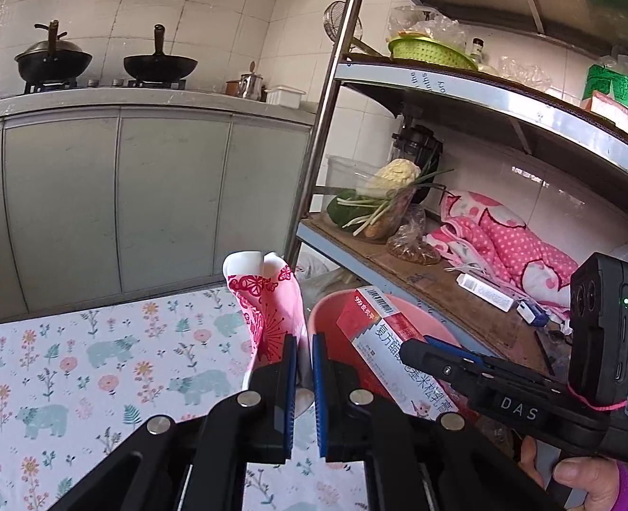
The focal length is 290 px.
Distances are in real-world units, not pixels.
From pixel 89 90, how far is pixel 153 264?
66.9 cm

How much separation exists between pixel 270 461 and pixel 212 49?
66.59 inches

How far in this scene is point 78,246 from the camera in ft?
2.419

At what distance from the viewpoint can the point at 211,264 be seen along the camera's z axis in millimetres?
1174

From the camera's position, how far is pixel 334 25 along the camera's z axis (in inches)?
21.63

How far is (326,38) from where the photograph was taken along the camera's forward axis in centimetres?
106.6

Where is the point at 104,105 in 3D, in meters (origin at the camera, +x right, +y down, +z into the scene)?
(-0.610, -0.452, 0.615)

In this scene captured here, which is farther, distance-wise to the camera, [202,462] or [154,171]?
[154,171]

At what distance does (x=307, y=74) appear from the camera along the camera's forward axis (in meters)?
1.171

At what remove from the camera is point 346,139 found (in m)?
1.083

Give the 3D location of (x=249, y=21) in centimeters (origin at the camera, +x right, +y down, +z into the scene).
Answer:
(-34.4, -132.0, 122.4)

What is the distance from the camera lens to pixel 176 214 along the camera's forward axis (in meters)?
0.966

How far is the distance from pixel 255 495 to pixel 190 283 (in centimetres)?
106.9

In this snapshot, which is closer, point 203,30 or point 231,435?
point 231,435

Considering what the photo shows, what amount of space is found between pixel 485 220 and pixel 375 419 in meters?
0.747

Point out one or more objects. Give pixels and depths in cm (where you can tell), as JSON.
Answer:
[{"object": "floral tablecloth", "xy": [70, 374], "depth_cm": 21.2}, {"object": "flattened pink paper cup", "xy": [267, 307], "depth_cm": 14.5}, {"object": "metal rack", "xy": [474, 98], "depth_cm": 38.1}, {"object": "bin", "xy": [331, 312]}, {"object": "small white box", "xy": [483, 291], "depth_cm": 51.9}, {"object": "pink dotted cloth", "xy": [507, 236], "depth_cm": 61.4}]

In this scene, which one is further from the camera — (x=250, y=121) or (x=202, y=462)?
(x=250, y=121)

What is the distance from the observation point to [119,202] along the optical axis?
31.24 inches
